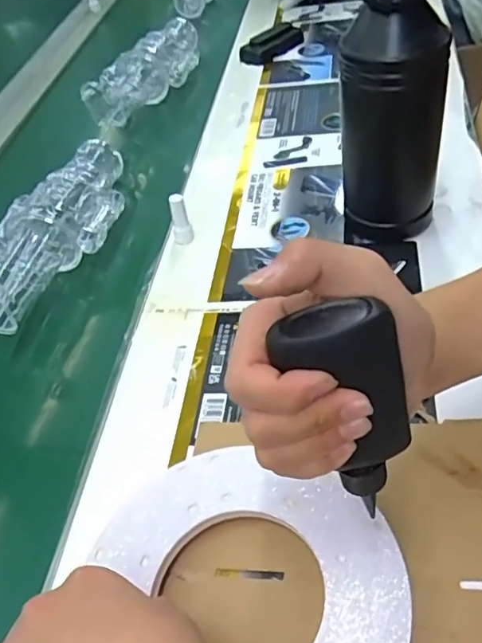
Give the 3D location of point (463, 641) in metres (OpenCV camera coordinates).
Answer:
(0.126, 0.181, 0.280)

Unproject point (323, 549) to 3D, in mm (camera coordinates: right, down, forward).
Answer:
(50, 138, 311)

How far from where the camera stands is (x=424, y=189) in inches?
19.15

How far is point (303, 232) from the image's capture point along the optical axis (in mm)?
559

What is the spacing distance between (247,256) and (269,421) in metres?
0.325

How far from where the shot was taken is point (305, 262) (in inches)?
8.87

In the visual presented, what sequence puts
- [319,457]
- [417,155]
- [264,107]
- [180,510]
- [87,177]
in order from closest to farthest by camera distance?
[319,457]
[180,510]
[417,155]
[87,177]
[264,107]

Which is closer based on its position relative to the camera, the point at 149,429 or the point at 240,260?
the point at 149,429

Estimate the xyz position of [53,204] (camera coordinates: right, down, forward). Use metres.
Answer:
(-0.183, -0.114, 0.562)

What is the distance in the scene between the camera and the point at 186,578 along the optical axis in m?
0.332

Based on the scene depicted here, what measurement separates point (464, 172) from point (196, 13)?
0.678 metres

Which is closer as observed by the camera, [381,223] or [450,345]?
[450,345]

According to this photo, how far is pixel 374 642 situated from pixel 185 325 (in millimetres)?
302

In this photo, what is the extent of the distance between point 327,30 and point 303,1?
115 mm

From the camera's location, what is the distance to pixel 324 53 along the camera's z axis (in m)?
0.825

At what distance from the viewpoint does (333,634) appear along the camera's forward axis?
0.912 ft

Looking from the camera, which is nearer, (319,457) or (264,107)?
(319,457)

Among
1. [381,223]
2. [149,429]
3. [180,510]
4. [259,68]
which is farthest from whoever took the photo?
[259,68]

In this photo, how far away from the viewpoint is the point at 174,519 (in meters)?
0.340

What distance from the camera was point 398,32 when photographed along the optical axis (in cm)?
39.9

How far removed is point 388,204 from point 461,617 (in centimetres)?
34.9

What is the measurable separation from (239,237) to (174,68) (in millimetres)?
373

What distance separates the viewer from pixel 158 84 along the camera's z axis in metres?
0.803
